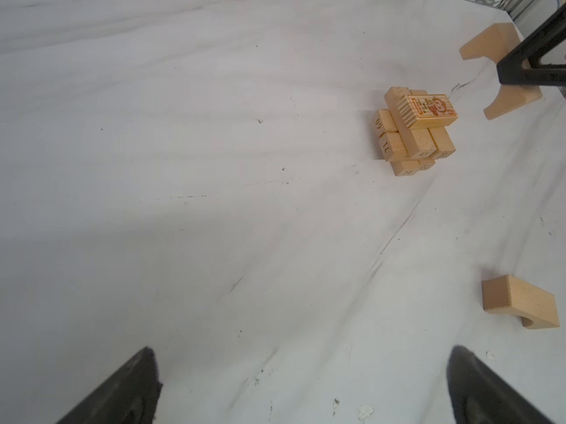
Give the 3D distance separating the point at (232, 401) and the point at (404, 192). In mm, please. Approximately 237 mm
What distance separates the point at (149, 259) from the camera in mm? Approximately 217 mm
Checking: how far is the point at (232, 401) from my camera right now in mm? Approximately 200 mm
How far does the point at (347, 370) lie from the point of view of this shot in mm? Approximately 226 mm
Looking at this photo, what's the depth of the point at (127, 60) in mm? Approximately 272 mm
